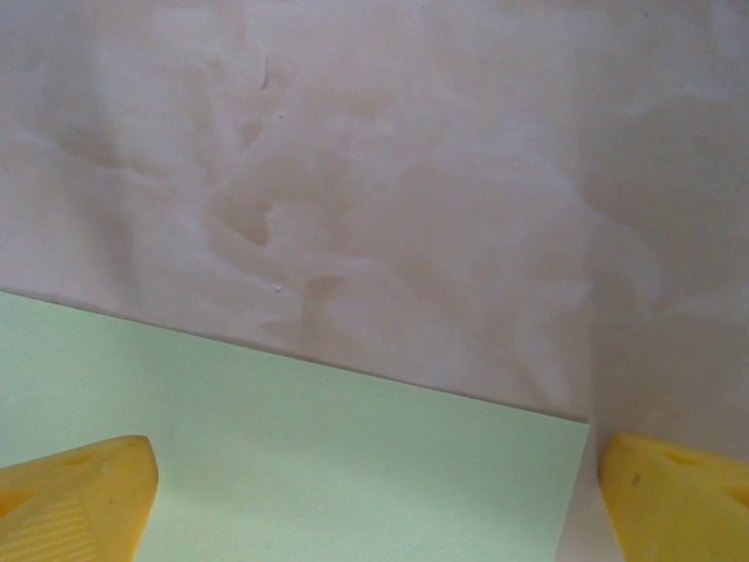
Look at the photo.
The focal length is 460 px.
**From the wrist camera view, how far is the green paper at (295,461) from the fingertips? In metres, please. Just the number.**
0.019

